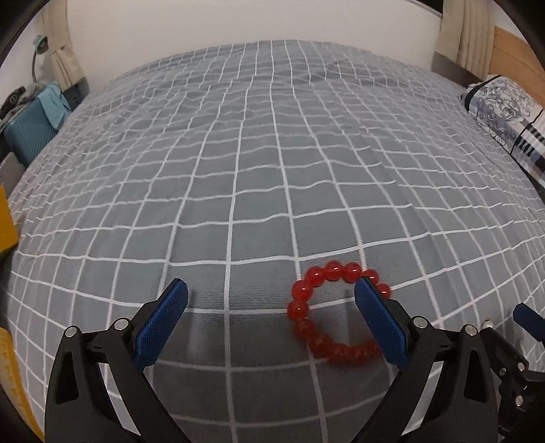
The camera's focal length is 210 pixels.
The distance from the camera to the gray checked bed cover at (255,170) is 213 millimeters.
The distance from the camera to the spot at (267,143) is 246 millimeters.
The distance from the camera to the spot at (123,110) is 414 millimeters.
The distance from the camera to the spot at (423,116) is 344 millimeters.
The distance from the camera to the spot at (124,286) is 128 millimeters.
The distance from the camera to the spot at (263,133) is 266 millimeters.
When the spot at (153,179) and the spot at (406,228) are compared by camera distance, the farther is the spot at (153,179).
